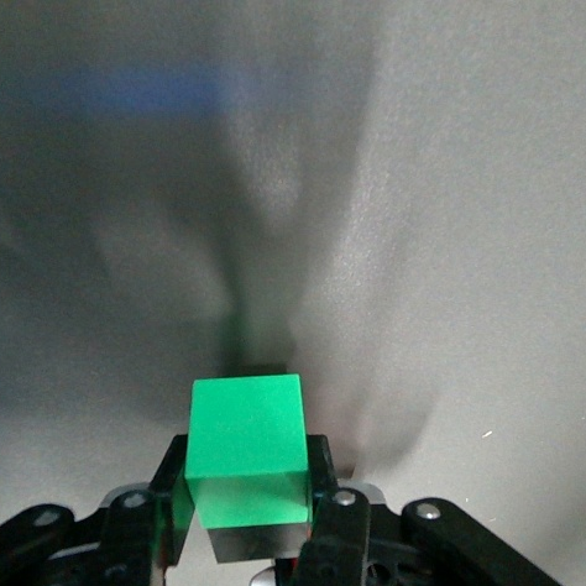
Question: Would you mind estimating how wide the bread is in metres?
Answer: can't see any bread

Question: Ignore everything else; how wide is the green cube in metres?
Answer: 0.033

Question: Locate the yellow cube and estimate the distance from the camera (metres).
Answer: no yellow cube in this image

